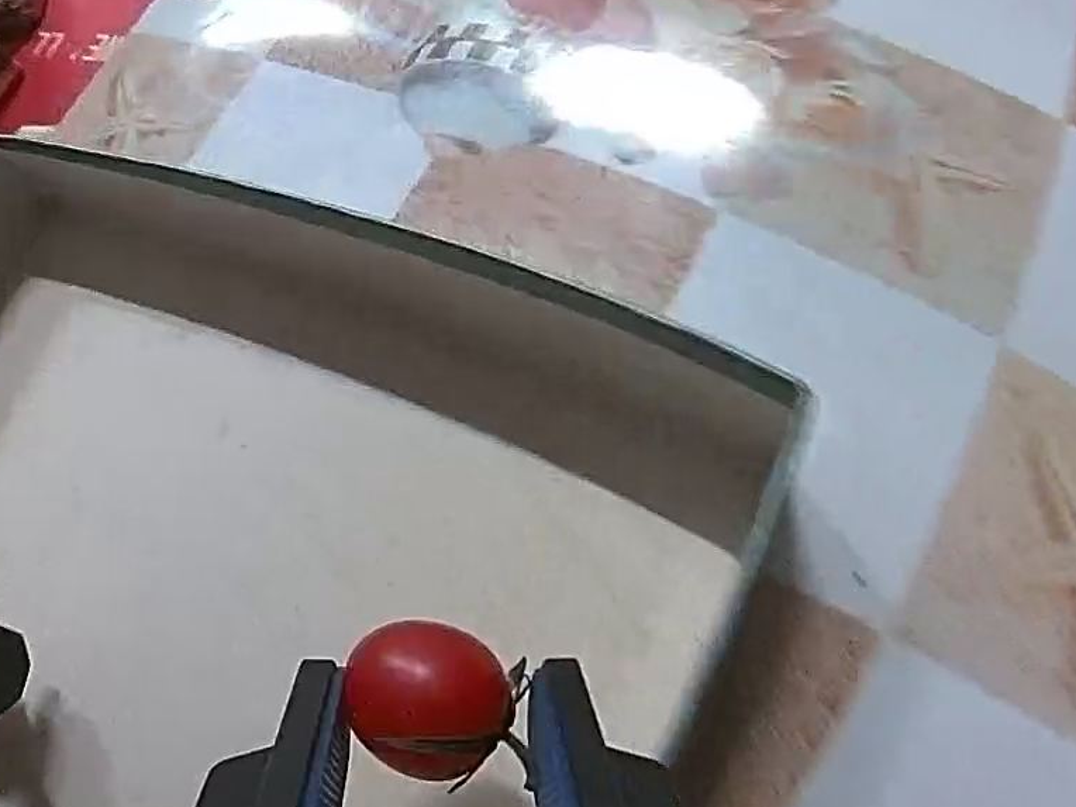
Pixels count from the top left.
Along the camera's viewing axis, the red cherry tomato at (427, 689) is 10.8 centimetres out.
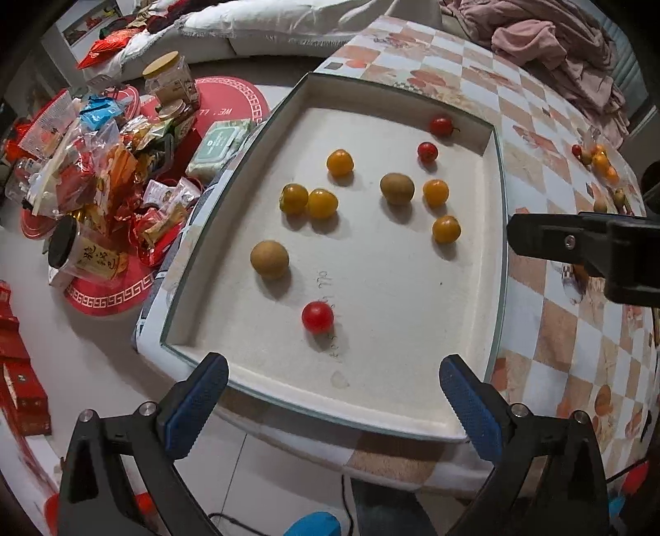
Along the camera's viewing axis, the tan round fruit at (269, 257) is 15.9 centimetres out.
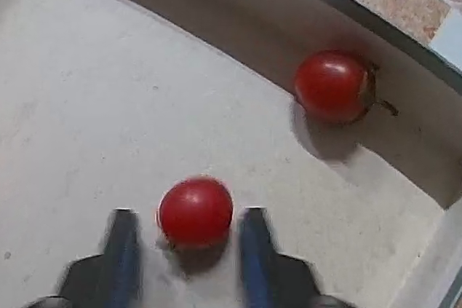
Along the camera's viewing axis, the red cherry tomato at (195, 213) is 11.6 centimetres out.
